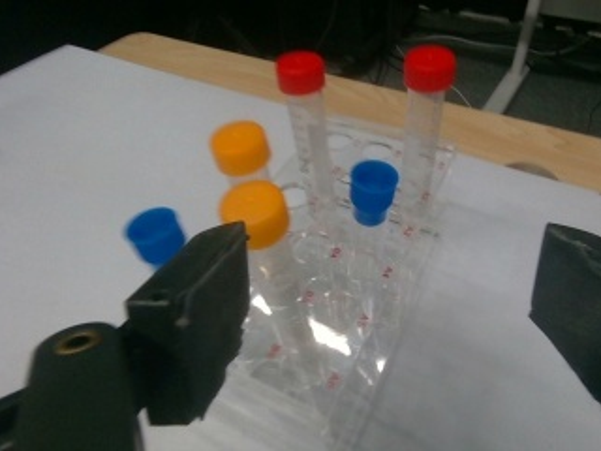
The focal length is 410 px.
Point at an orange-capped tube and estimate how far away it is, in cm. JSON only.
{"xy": [256, 211], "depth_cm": 12.2}
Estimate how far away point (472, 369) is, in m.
0.21
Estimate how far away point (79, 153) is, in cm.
35.1
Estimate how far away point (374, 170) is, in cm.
14.1
